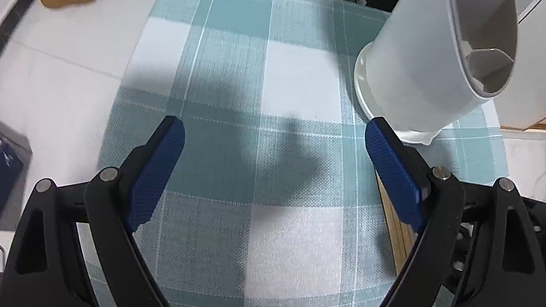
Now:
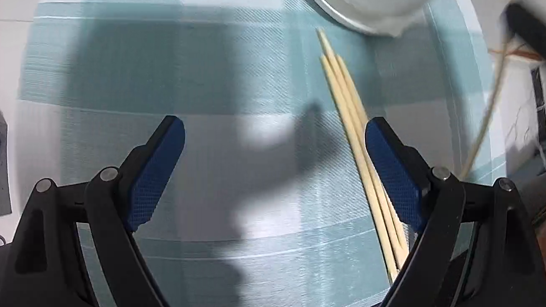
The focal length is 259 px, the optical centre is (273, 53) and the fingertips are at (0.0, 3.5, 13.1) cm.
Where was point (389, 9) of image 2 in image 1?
[424, 127]
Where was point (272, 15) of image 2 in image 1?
[334, 128]
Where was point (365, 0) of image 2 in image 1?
[409, 121]
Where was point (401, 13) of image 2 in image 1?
[433, 129]
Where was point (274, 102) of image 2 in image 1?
[329, 198]
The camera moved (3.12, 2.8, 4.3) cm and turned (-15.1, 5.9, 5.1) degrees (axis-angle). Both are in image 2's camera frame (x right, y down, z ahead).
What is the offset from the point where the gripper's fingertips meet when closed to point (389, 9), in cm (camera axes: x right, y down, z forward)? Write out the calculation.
In image 1: (424, 127)
Lens distortion: too large to triangulate
Estimated depth ≈ 14.9 cm
Right of the camera ≈ 7.3 cm
Down from the camera ≈ -2.8 cm
From the fingertips = (right, down, depth) − fingertips = (7.3, -2.8, 14.9) − (0.0, 3.5, 13.1) = (7.3, -6.3, 1.8) cm
Would the fingertips close on that exact spot? no
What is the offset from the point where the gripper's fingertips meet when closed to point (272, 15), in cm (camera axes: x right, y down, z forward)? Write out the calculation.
In image 1: (334, 128)
Lens distortion: too large to triangulate
Estimated depth ≈ 17.4 cm
Right of the camera = (x − centre x) × depth ÷ focal length = (272 − 273) × 17.4 ÷ 259 = -0.1 cm
Down from the camera = (y − centre y) × depth ÷ focal length = (15 − 53) × 17.4 ÷ 259 = -2.6 cm
From the fingertips = (right, down, depth) − fingertips = (-0.1, -2.6, 17.4) − (0.0, 3.5, 13.1) = (-0.1, -6.1, 4.3) cm
Would the fingertips close on that exact spot? no
